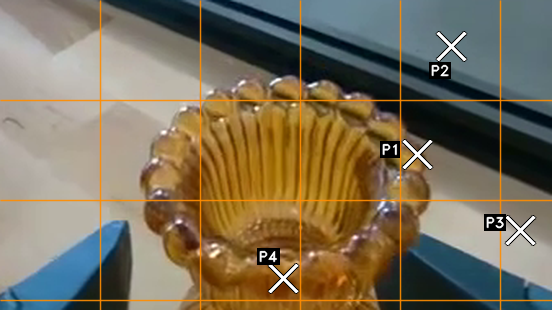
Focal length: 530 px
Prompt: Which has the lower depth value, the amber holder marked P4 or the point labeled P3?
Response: the amber holder marked P4

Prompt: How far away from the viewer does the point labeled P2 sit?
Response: 172.6 centimeters

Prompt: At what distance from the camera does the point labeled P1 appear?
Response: 7.6 centimeters

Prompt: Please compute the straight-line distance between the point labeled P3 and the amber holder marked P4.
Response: 13.5 centimeters

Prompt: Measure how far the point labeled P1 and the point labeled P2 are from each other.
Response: 176.1 centimeters

